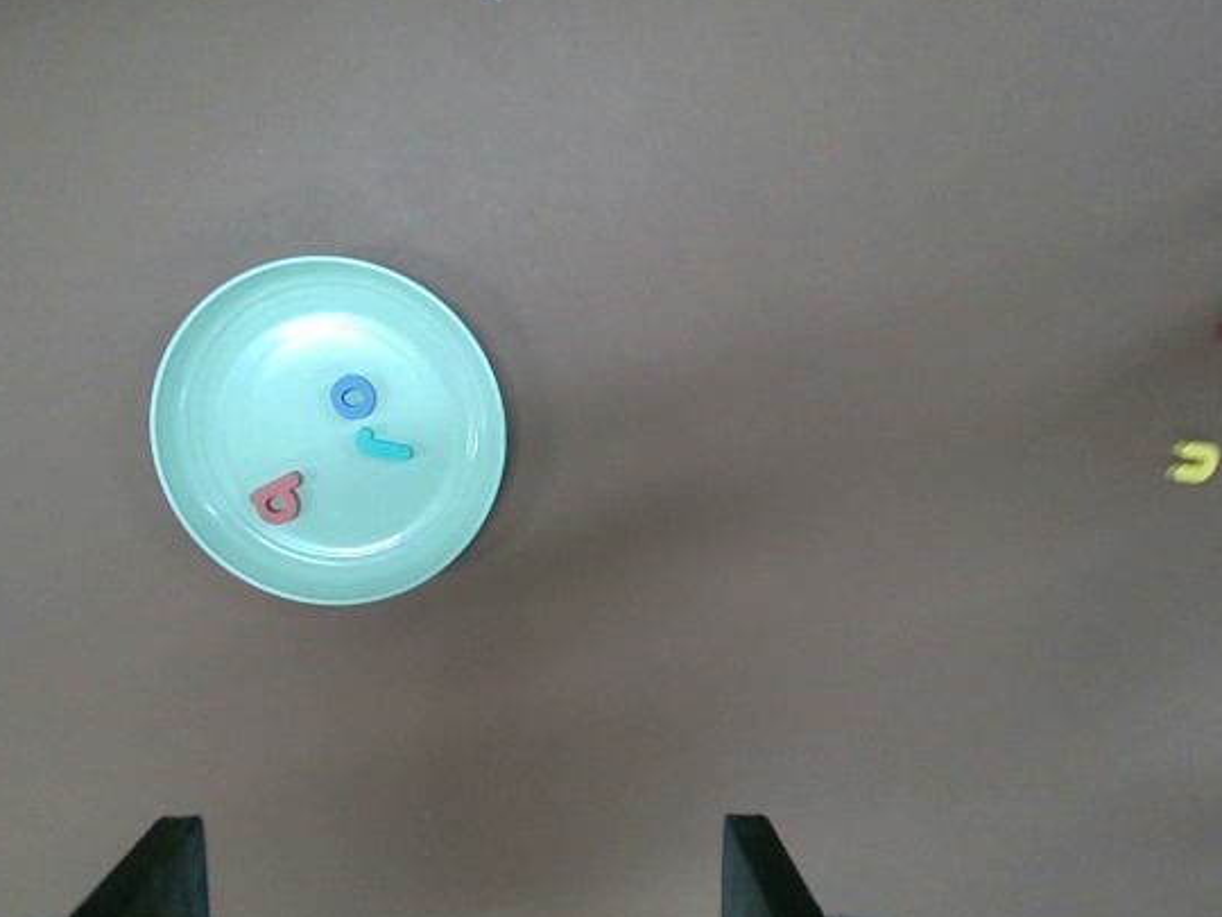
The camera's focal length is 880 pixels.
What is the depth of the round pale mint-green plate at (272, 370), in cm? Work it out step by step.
Real span ≈ 19.7 cm
Edges: (201, 303), (454, 556)
Span in the image = √((454 - 201)² + (556 - 303)²) = 358 px
Depth = focal length · real span / span in the image = 880 · 19.7 / 358 = 48.4 cm
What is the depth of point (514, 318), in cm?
50.4
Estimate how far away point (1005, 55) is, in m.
0.48
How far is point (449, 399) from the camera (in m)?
0.50
